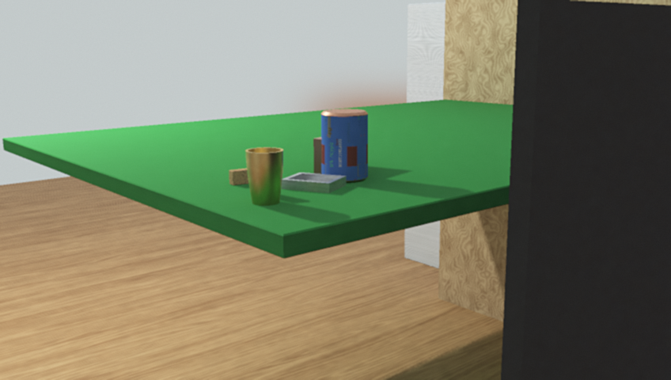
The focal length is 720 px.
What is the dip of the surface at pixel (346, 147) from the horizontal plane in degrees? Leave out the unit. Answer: 90
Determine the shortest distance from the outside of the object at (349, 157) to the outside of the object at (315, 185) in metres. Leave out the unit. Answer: 0.008
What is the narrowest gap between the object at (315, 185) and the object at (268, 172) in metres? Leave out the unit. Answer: 0.069
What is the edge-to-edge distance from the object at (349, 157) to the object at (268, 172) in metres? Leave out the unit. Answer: 0.137
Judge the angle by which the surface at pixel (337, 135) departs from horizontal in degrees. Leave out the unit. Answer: 90
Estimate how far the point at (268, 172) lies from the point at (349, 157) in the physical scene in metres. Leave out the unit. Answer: 0.189
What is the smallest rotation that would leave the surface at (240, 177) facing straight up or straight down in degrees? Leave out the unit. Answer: 90
